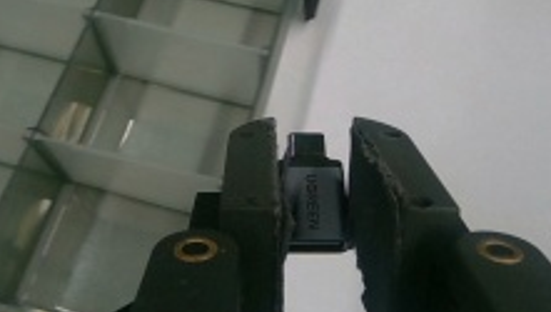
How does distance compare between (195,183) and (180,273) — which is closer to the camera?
(180,273)

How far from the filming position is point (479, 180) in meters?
0.21

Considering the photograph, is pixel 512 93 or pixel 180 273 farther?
pixel 512 93

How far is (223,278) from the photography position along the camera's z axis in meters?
0.06

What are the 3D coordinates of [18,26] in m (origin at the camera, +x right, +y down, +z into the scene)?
(-0.097, -0.049, 0.199)

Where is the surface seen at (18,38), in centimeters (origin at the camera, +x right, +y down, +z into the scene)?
(-10.1, -4.6, 20.7)

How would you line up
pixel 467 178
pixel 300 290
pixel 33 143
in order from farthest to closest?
pixel 467 178, pixel 300 290, pixel 33 143

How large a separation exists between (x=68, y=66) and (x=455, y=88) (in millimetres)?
153

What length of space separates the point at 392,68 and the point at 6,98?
0.16m

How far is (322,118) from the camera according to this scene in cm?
21.7

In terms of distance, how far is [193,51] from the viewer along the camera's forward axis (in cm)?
18.5

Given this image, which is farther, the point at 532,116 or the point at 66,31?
the point at 532,116

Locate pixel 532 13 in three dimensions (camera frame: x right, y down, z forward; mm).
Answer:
(118, -65, 245)

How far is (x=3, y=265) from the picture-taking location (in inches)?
6.48

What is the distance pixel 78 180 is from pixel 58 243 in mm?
23

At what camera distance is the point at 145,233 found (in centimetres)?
19.3

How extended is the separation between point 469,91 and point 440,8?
4.3cm

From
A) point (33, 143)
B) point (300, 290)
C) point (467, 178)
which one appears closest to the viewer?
point (33, 143)

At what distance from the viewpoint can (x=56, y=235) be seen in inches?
7.47

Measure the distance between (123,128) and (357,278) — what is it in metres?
0.10

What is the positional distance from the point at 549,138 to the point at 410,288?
0.590 ft

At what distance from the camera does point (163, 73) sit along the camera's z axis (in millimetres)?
205

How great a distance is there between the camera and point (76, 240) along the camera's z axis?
190 mm
